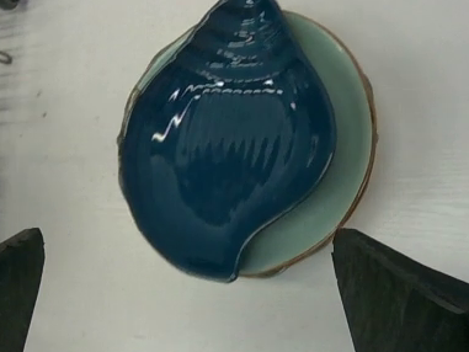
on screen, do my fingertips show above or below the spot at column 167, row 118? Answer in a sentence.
In the photo, the fingertips are below the spot at column 167, row 118.

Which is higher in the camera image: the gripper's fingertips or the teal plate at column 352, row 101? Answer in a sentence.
The teal plate at column 352, row 101 is higher in the camera image.

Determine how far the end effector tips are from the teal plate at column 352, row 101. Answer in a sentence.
Distance from the claw tips to the teal plate at column 352, row 101 is estimated at 21.3 centimeters.

